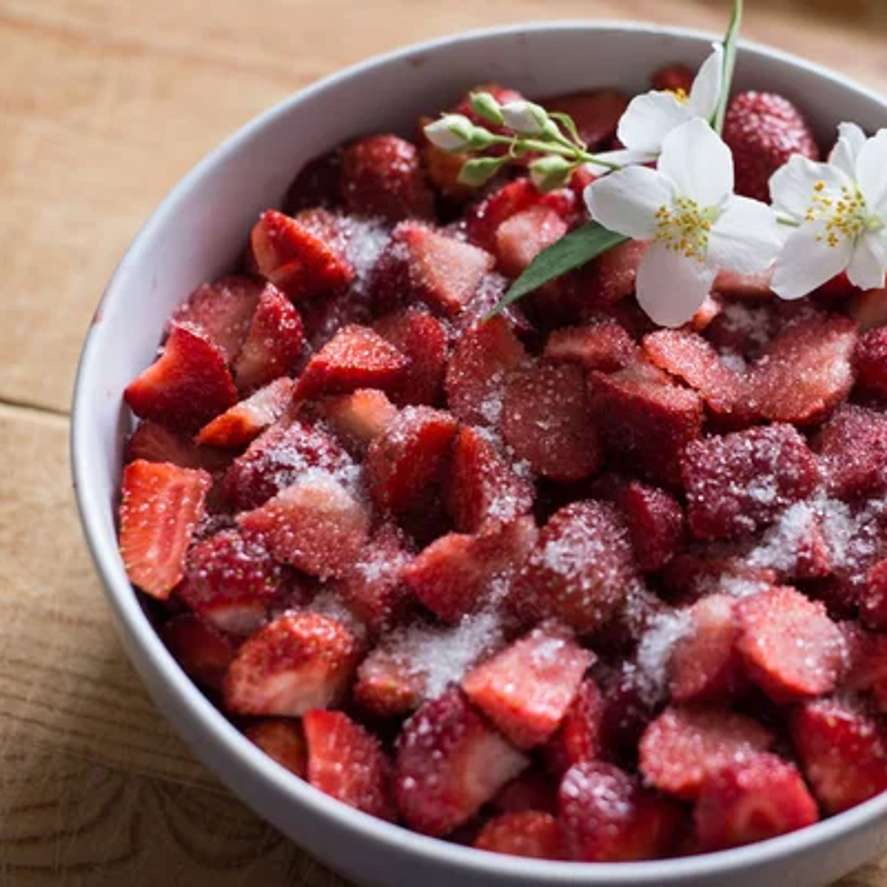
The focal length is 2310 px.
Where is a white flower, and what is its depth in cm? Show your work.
Pixel: (686, 222)
Edge pixels: (664, 138), (704, 300)
Size in pixels = √((704 - 664)² + (300 - 138)²) = 167 px
Real size ≈ 3.7 cm
Depth = focal length · real size / size in pixels = 2310 · 3.7 / 167 = 51.2 cm
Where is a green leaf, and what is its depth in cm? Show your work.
Pixel: (562, 260)
Edge pixels: (488, 315), (615, 231)
Size in pixels = √((615 - 488)² + (315 - 231)²) = 152 px
Real size ≈ 3.5 cm
Depth = focal length · real size / size in pixels = 2310 · 3.5 / 152 = 53.2 cm
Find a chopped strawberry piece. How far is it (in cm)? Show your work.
Pixel: (449, 766)
Edge pixels: (417, 830), (475, 710)
Size in pixels = √((475 - 417)² + (830 - 710)²) = 133 px
Real size ≈ 2.7 cm
Depth = focal length · real size / size in pixels = 2310 · 2.7 / 133 = 46.9 cm
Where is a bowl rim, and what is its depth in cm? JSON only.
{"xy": [513, 863], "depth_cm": 45.2}
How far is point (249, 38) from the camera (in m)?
0.677
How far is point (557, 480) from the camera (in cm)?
51.3
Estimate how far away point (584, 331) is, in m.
0.530
